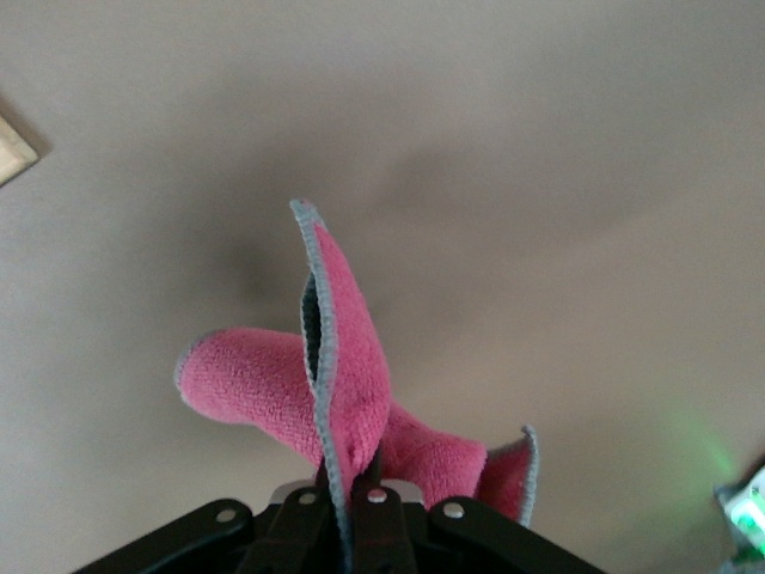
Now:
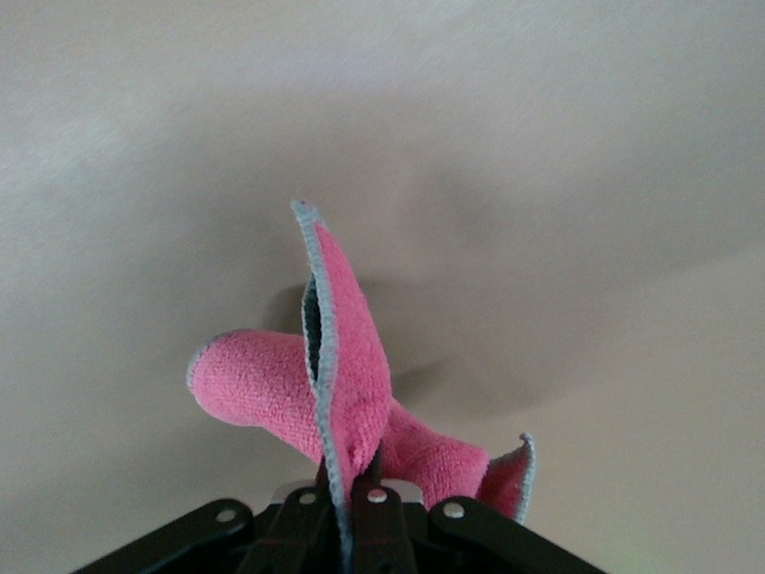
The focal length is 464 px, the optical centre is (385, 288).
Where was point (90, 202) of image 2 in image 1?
[243, 128]
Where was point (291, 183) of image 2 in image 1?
[377, 89]
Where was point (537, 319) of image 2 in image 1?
[566, 165]
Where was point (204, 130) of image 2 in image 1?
[315, 61]
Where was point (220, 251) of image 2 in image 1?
[333, 150]
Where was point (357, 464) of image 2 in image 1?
on the gripper
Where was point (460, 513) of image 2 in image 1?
on the gripper
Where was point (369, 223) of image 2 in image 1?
[435, 109]
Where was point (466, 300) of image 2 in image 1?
[512, 158]
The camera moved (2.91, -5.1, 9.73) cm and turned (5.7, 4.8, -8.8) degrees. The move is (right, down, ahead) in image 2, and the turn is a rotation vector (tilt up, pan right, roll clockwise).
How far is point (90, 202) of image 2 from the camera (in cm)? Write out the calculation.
Match in image 1: (243, 128)
Lens distortion: small
Without the rotation = (243, 128) rotated by (-5.7, -4.8, 8.8) degrees = (228, 152)
Shift in x = 228 − 90 = 138 px
Pixels from centre = 228 − 385 = -157 px
Depth = (focal length × move right − pixels from centre × move ahead) ÷ shift = (464 × 2.91 − (-157) × 9.73) ÷ 138 = (1350.24 − (-1527.61)) ÷ 138 = 2877.85 ÷ 138 = 20.9 cm
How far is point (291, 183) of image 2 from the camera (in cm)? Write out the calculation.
Match in image 1: (377, 89)
Lens distortion: small
Without the rotation = (377, 89) rotated by (-5.7, -4.8, 8.8) degrees = (365, 139)
Shift in x = 365 − 291 = 74 px
Pixels from centre = 365 − 385 = -20 px
Depth = (focal length × move right − pixels from centre × move ahead) ÷ shift = (464 × 2.91 − (-20) × 9.73) ÷ 74 = (1350.24 − (-194.6)) ÷ 74 = 1544.84 ÷ 74 = 20.9 cm
